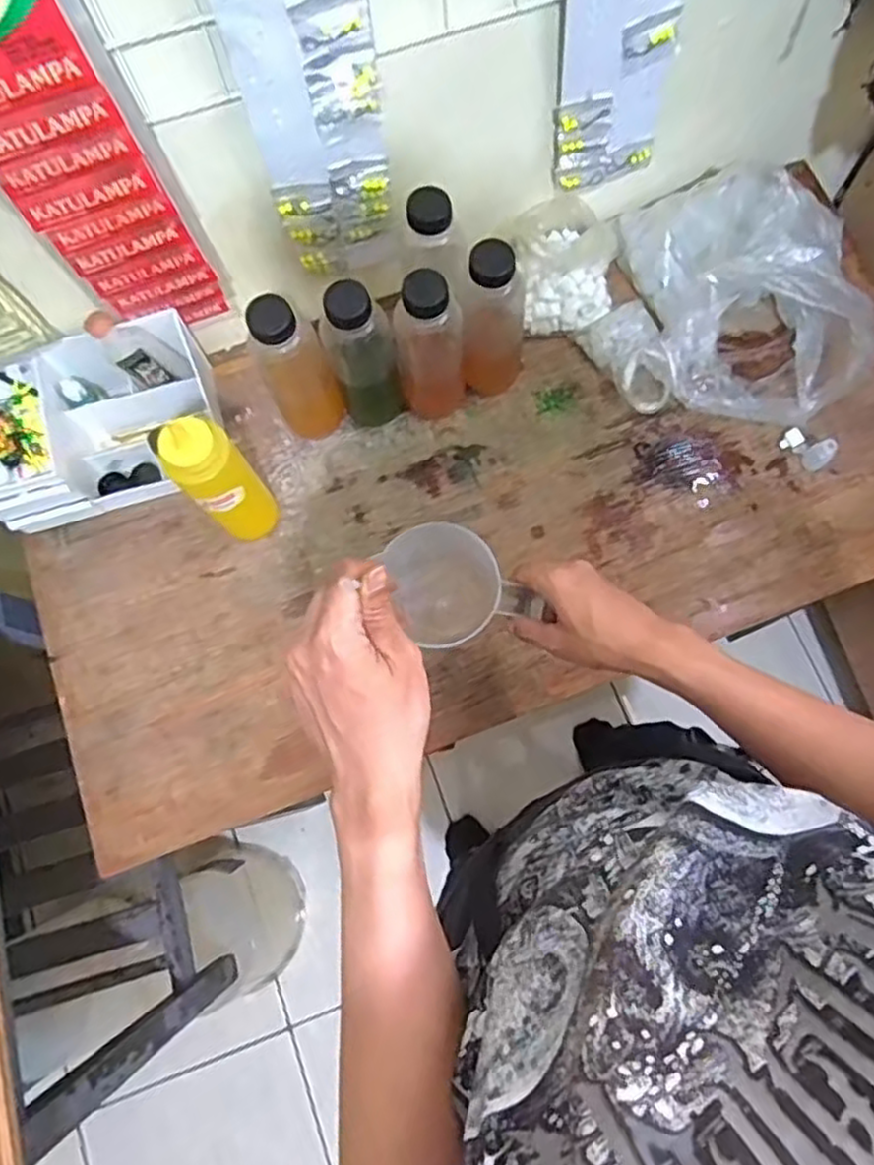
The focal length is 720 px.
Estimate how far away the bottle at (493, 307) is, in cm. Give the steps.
Endpoints: (492, 237), (491, 396)
Physical span: about 15.7 cm
Apparent span = sqrt((492 - 491)^2 + (396 - 237)^2) = 159 px
Depth = focal length * physical span / apparent span = 720 * 15.7 / 159 = 71.1 cm
